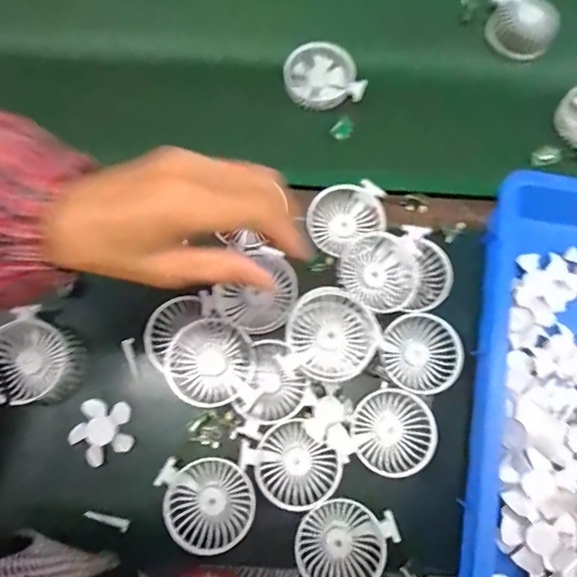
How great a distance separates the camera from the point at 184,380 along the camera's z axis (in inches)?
18.20

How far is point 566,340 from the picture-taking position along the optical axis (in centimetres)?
49.4

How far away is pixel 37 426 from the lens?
0.470 meters

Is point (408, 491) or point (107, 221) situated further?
point (408, 491)

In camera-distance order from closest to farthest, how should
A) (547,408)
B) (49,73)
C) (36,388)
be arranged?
(547,408), (36,388), (49,73)

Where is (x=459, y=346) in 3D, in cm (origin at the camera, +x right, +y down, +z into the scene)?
(19.3, 6.6, 49.1)

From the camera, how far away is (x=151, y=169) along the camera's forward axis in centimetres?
21.0

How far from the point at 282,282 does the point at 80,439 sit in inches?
10.98

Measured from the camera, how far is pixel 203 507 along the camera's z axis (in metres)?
0.452

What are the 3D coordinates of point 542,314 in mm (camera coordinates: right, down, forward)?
(295, 31, 503)

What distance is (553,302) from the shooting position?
1.657 ft

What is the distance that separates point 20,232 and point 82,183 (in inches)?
1.47

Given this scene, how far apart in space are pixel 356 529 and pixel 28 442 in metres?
0.360

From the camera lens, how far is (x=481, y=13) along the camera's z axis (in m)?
0.607

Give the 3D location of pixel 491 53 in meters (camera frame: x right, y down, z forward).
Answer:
(0.306, -0.353, 0.653)

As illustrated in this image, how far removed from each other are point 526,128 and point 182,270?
2.458 ft

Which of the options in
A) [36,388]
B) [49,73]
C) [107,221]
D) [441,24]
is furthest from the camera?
[49,73]

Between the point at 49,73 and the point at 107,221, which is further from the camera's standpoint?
the point at 49,73

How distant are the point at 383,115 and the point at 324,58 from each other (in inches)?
6.05

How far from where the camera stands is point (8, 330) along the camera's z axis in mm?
483

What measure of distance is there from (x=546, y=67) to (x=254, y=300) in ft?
2.020

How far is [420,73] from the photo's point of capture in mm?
647
